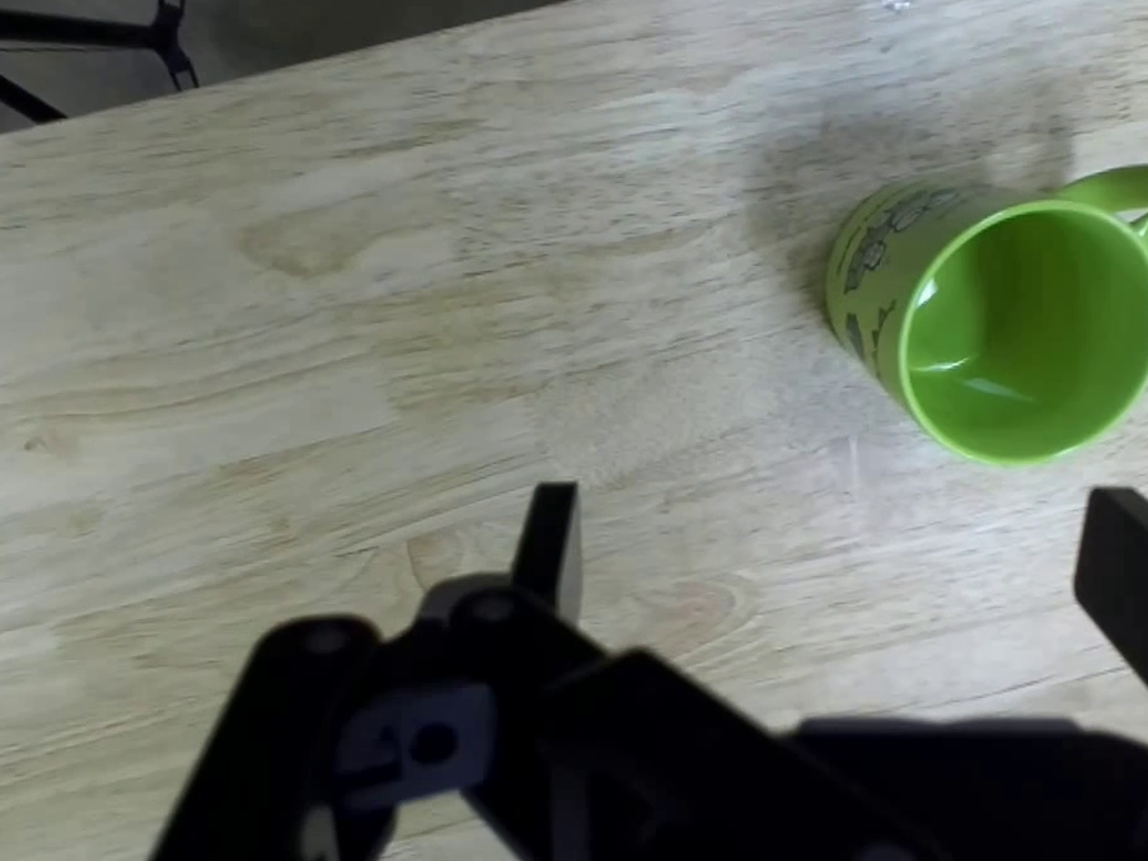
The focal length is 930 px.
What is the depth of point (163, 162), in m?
0.339
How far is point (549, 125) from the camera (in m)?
0.346
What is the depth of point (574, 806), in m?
0.098
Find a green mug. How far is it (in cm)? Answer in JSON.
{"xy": [992, 284], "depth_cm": 37.2}
